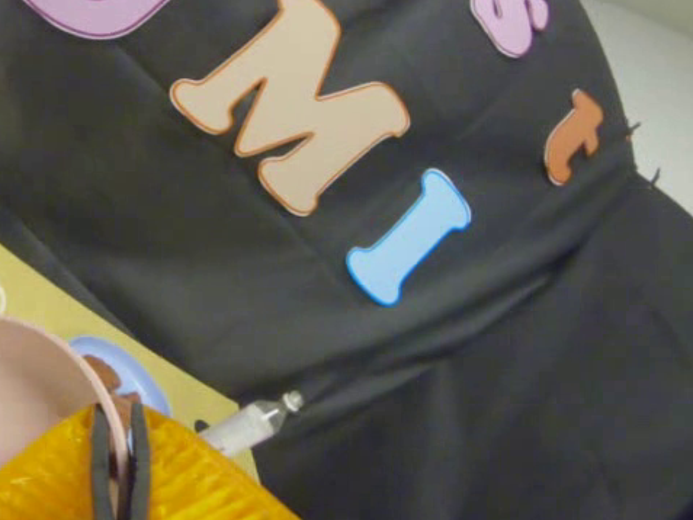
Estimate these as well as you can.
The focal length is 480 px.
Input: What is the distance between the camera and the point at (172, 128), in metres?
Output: 0.659 m
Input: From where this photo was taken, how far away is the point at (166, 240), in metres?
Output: 0.740 m
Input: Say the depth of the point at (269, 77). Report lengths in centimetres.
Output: 69.2 cm
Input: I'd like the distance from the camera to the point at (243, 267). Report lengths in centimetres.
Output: 82.8 cm
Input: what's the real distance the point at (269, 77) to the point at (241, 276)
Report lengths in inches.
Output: 15.5 in
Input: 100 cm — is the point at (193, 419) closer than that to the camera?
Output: Yes
